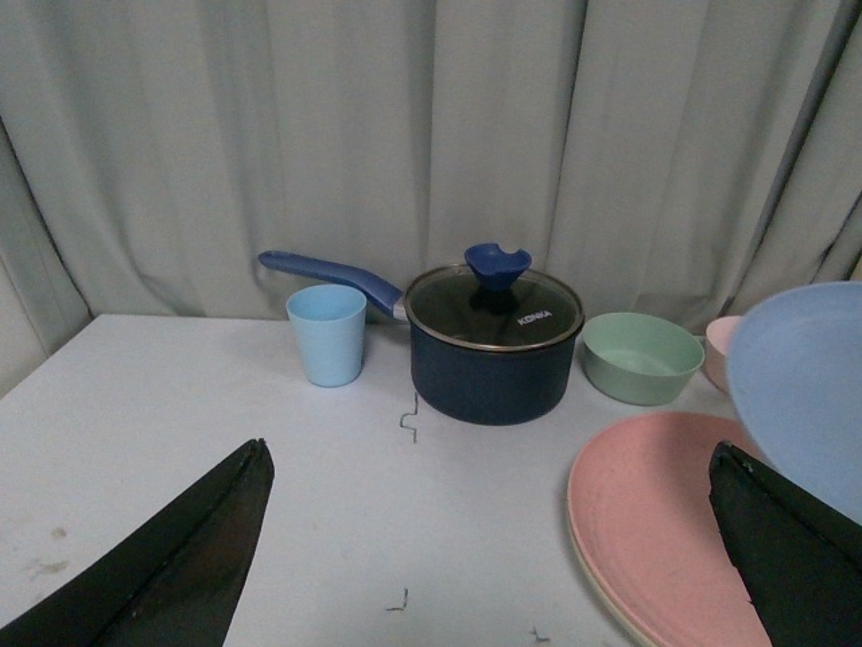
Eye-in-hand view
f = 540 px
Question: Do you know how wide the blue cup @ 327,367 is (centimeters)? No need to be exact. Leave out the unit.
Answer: 6

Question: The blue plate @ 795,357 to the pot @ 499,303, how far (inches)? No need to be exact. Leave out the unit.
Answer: 9

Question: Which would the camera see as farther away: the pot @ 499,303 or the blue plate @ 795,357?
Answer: pot

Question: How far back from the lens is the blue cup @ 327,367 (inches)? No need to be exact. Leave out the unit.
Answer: 21

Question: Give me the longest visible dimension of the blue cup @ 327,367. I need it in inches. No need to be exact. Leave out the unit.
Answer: 4

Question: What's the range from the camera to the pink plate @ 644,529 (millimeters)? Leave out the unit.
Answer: 390

